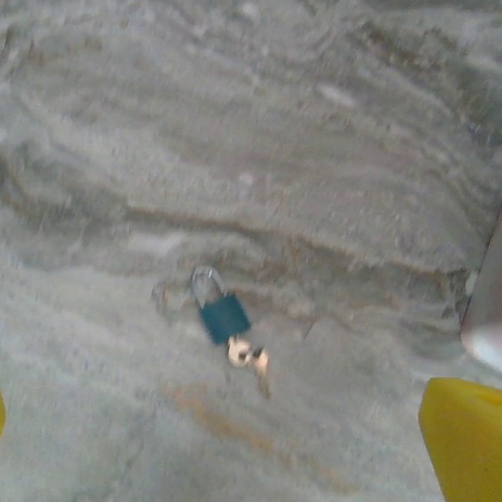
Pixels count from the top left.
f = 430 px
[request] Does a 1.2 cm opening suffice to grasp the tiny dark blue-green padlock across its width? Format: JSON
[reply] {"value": false}
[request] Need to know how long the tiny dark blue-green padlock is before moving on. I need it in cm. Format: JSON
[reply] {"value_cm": 4.9}
